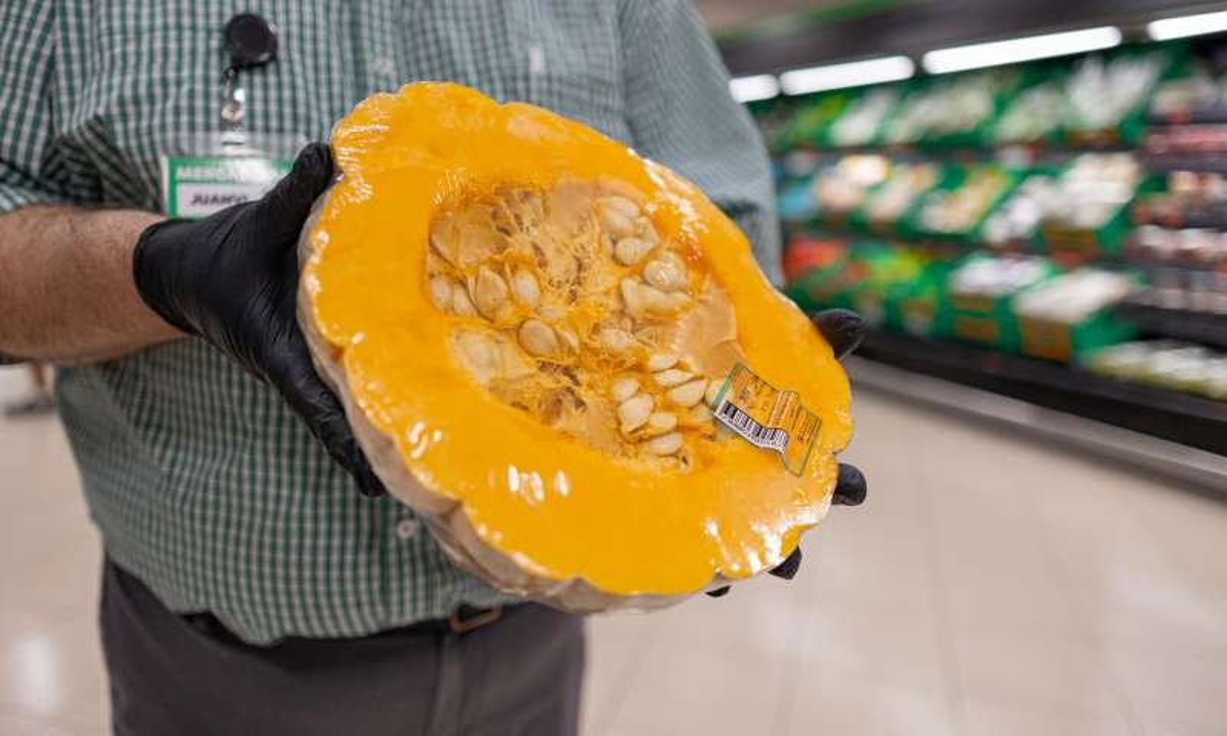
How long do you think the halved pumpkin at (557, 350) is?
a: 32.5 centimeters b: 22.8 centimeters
a
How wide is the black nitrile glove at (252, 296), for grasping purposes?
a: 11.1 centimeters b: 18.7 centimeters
a
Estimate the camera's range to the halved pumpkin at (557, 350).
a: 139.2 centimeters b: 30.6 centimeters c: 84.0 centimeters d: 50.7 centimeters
d
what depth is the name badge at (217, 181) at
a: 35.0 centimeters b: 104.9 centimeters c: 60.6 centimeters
c
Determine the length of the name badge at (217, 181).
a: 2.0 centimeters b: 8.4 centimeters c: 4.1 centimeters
b
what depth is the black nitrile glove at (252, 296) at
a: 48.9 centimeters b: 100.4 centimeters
a
